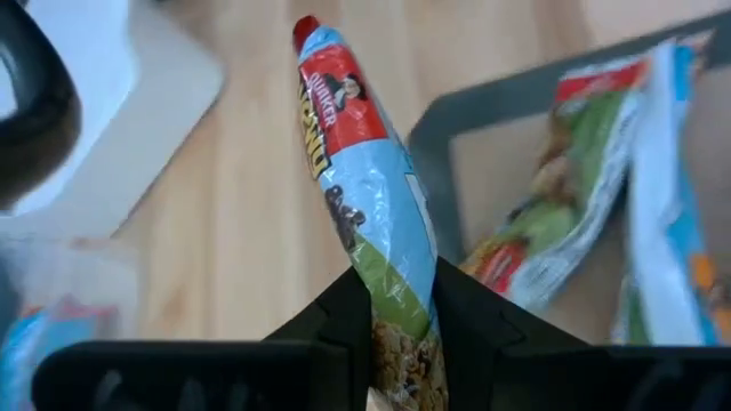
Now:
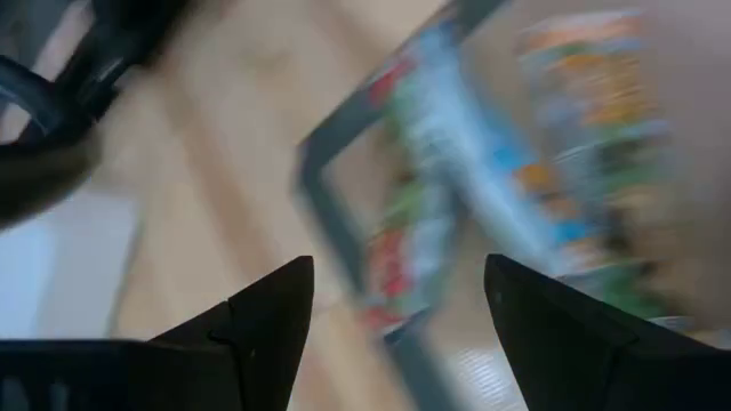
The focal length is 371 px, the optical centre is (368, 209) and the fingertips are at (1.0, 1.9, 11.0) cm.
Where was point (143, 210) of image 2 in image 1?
[232, 71]
